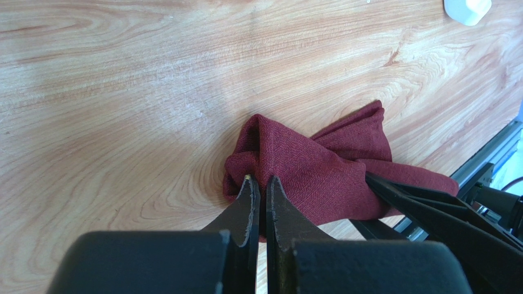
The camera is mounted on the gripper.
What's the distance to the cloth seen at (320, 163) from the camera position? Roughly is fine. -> 18 centimeters.
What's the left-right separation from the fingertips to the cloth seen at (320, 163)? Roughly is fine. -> Right by 4 centimeters.
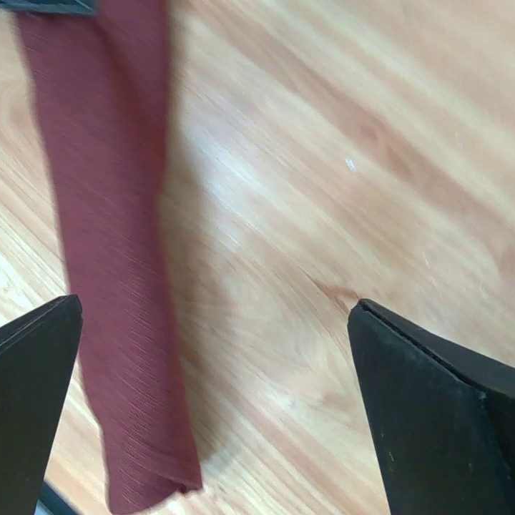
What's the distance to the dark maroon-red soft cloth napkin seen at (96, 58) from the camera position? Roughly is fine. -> 22 centimeters.
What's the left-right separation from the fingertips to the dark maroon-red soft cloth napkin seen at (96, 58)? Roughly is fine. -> Left by 5 centimeters.
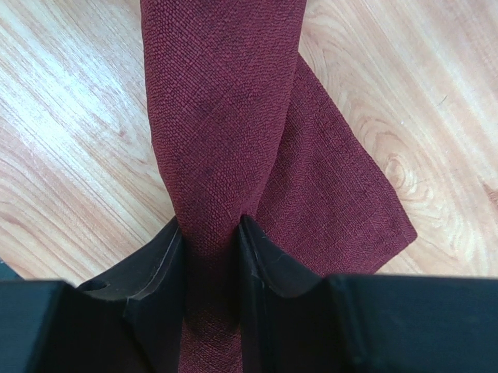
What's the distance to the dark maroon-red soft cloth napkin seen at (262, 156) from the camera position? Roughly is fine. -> 13 centimeters.
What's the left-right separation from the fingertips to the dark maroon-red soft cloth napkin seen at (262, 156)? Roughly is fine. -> Right by 2 centimeters.
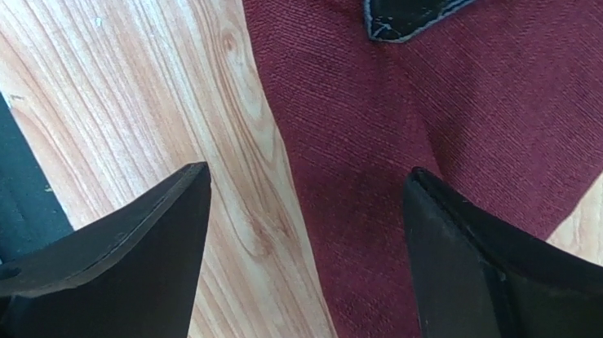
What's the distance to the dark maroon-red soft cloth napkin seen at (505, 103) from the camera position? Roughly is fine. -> 19 centimeters.
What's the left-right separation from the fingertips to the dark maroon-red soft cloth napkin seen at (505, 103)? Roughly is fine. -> Right by 7 centimeters.
